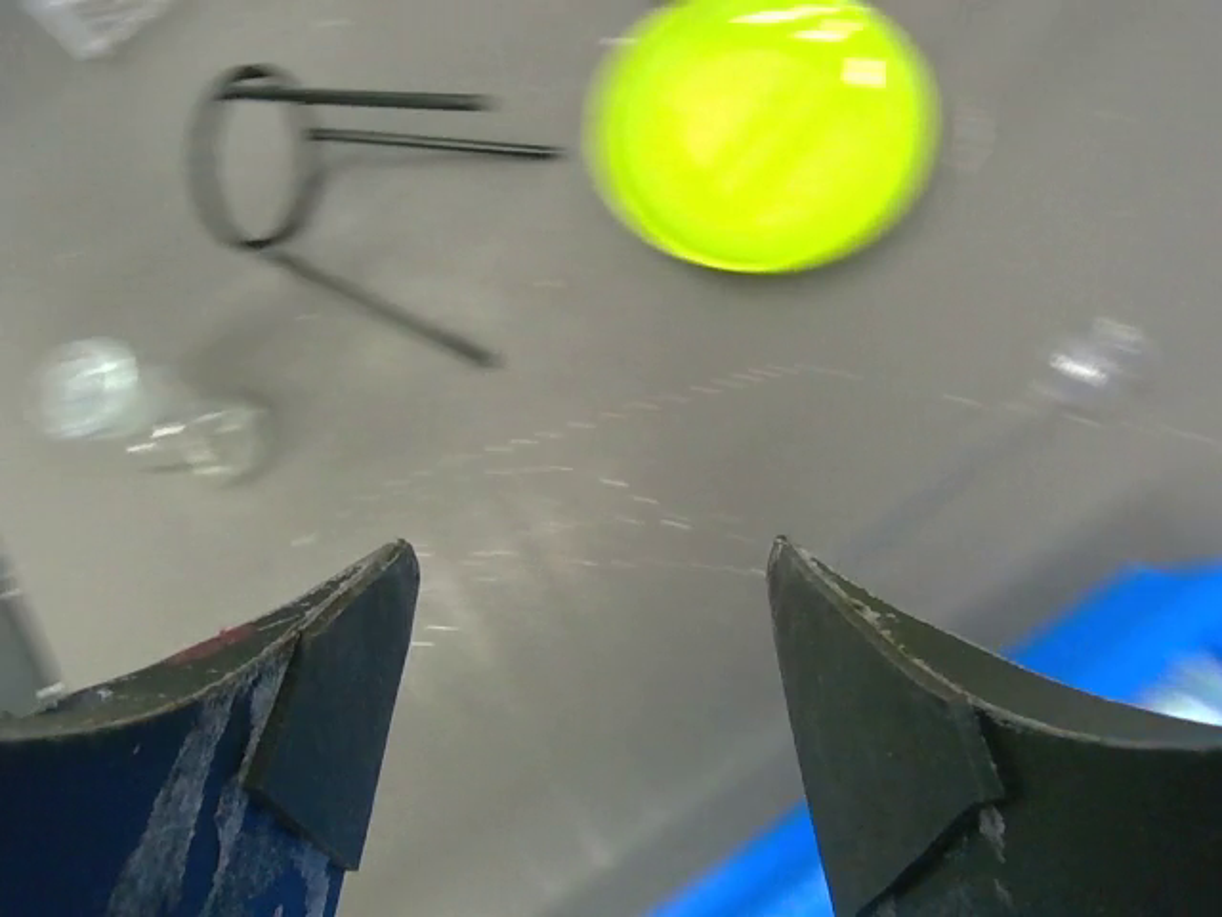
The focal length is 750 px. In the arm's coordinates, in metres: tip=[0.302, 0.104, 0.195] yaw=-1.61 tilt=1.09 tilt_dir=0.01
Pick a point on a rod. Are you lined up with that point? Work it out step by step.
Rod: pixel (325, 134)
Spot straight below the gripper: (629, 602)
Error right in the picture ~ -0.161 m
Error up in the picture ~ 0.240 m
Picture right, in the arm's axes = (cos(yaw), sin(yaw)) = (cos(-1.61), sin(-1.61)) = (-0.039, -0.999)
Picture up, in the arm's axes = (-sin(yaw), cos(yaw)) = (0.999, -0.039)
Move = error right * picture right + error up * picture up = -0.161 * (-0.039, -0.999) + 0.240 * (0.999, -0.039) = (0.246, 0.151) m
Goal = tip + move = (0.302, 0.104) + (0.246, 0.151) = (0.548, 0.255) m
Distance to move = sqrt(0.246**2 + 0.151**2) = 0.289 m
Lined up (within 0.02 m)? 0.289 >= 0.02, so no
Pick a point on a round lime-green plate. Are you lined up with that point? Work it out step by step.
Round lime-green plate: pixel (760, 134)
Spot straight below the gripper: (629, 602)
Error right in the picture ~ 0.062 m
Error up in the picture ~ 0.219 m
Picture right, in the arm's axes = (cos(yaw), sin(yaw)) = (cos(-1.61), sin(-1.61)) = (-0.039, -0.999)
Picture up, in the arm's axes = (-sin(yaw), cos(yaw)) = (0.999, -0.039)
Move = error right * picture right + error up * picture up = 0.062 * (-0.039, -0.999) + 0.219 * (0.999, -0.039) = (0.216, -0.070) m
Goal = tip + move = (0.302, 0.104) + (0.216, -0.070) = (0.518, 0.034) m
Distance to move = sqrt(0.216**2 + (-0.070)**2) = 0.227 m
Lined up (within 0.02 m)? 0.227 >= 0.02, so no
